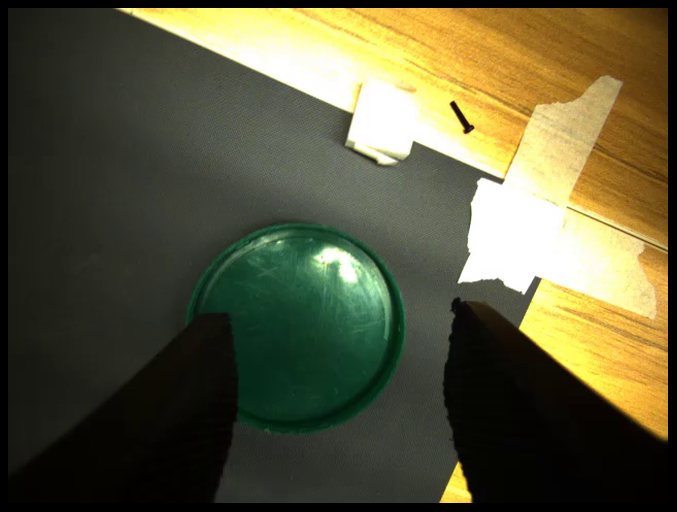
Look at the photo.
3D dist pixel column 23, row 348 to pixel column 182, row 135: 0.093 meters
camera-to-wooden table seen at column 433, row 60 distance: 0.229 meters
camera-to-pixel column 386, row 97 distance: 0.219 meters
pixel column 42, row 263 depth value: 0.219 meters
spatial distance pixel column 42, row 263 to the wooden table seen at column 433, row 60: 0.156 meters
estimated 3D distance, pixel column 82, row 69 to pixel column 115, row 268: 0.068 meters
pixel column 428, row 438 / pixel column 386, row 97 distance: 0.131 meters
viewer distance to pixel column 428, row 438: 0.247 meters
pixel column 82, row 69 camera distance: 0.213 meters
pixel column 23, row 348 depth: 0.222 meters
